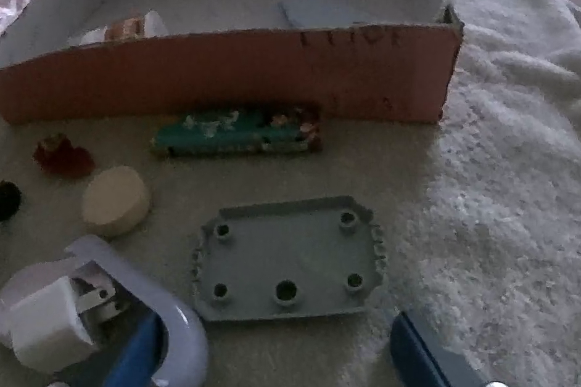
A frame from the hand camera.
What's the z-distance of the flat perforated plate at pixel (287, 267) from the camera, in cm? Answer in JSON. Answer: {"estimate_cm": 13.2}
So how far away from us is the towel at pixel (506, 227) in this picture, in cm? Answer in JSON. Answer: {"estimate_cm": 13.0}
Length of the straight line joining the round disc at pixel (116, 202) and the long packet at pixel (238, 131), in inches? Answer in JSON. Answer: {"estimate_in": 2.3}
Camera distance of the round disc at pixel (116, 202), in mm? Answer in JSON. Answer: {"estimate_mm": 145}
